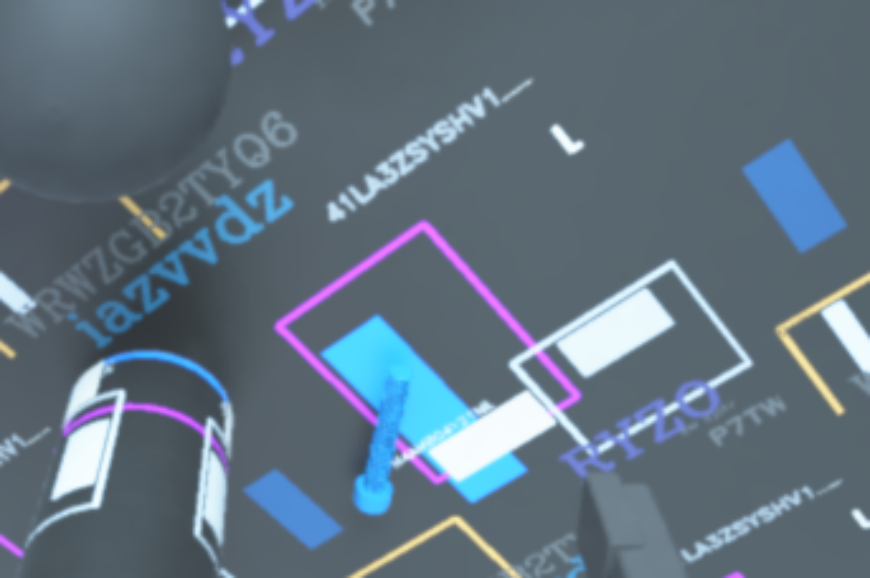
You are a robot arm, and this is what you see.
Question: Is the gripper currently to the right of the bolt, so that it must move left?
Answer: no

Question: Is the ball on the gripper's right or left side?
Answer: left

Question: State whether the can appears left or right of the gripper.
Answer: left

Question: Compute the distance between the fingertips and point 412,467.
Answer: 18.3 centimetres

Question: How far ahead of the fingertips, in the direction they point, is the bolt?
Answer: 12.7 centimetres

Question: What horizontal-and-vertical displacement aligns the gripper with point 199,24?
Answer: left by 1.7 centimetres / up by 5.9 centimetres

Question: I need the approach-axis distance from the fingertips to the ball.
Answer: 6.6 centimetres

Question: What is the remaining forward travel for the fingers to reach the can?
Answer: 5.8 centimetres

